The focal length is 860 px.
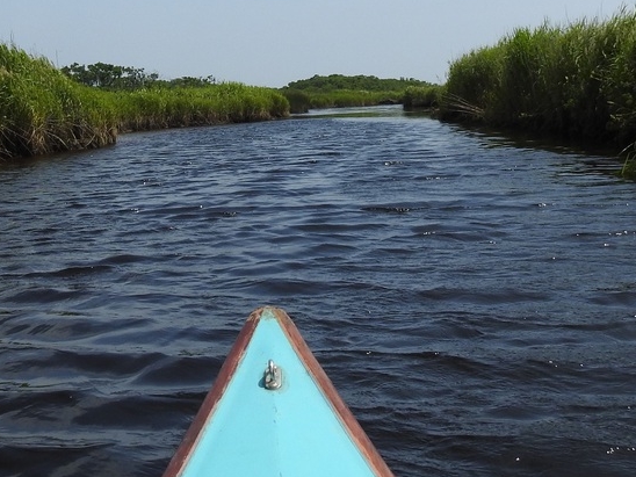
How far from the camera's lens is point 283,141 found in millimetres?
22299

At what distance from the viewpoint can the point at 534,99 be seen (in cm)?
1860

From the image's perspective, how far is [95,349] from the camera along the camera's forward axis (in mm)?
4371

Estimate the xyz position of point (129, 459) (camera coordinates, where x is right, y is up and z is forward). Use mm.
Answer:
(-704, -824, 3107)

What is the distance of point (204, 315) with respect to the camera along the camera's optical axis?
507 cm

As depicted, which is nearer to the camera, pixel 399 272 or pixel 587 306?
pixel 587 306

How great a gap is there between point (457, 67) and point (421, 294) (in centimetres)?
2230

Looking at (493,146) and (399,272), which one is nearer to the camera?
(399,272)

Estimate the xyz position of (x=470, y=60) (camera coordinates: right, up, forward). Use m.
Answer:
(4.32, 5.08, 25.80)

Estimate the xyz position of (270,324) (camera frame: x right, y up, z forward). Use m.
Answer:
(-0.14, -0.25, 2.52)

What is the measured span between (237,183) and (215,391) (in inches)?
398

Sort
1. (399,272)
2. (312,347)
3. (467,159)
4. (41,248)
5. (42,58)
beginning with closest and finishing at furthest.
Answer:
1. (312,347)
2. (399,272)
3. (41,248)
4. (467,159)
5. (42,58)

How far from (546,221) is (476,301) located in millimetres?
2835

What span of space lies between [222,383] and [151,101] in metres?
29.0

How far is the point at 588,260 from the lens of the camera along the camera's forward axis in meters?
6.16

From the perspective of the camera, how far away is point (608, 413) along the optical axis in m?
3.52

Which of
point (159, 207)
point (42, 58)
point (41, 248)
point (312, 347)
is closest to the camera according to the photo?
point (312, 347)

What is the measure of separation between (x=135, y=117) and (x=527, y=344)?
26.2m

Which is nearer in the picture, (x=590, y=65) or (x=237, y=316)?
(x=237, y=316)

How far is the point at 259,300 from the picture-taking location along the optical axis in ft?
17.7

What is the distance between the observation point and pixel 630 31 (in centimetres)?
1356

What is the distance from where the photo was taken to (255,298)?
5414mm

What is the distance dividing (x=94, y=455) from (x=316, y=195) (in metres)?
7.66
